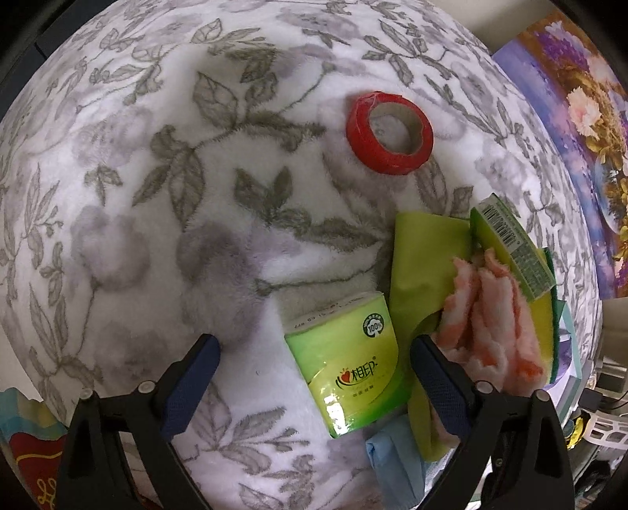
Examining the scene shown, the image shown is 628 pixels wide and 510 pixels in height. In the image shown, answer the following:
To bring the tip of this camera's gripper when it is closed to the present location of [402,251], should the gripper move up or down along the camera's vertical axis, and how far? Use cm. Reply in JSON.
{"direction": "up", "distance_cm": 4.5}

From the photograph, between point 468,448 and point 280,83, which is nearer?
point 468,448

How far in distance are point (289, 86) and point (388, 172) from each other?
0.271 feet

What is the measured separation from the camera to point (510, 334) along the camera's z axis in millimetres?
84

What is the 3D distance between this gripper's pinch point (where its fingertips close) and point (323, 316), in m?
0.028

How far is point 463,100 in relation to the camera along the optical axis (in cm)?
14.9

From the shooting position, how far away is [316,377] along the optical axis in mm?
98

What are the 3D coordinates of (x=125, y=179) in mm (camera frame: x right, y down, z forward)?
(-108, -52, 101)

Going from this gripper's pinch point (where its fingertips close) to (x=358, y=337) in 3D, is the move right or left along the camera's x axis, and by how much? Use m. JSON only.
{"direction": "right", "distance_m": 0.020}

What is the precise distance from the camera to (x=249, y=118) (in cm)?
11.5

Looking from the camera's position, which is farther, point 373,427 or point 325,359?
point 373,427

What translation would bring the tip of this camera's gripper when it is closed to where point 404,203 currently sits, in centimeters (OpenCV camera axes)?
(5.4, -7.4, 0.2)

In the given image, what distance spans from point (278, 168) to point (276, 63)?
8.0 cm

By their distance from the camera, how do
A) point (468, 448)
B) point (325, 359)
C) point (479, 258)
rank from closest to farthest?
point (468, 448), point (325, 359), point (479, 258)

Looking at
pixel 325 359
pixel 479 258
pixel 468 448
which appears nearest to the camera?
pixel 468 448

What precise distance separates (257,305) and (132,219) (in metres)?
0.085

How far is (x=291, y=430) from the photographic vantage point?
119 millimetres

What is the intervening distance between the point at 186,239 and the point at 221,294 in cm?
3.3

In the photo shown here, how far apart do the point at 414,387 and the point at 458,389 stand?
0.157 ft

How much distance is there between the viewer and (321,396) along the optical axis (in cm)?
9.8

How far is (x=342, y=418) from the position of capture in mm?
100

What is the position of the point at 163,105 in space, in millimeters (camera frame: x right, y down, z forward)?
(-94, -104, 104)

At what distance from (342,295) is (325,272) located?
15 millimetres

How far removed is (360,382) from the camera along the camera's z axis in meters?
0.101

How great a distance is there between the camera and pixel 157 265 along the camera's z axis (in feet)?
0.348

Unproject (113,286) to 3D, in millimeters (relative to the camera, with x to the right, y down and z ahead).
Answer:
(-112, 9, 100)

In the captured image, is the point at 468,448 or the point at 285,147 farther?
the point at 285,147
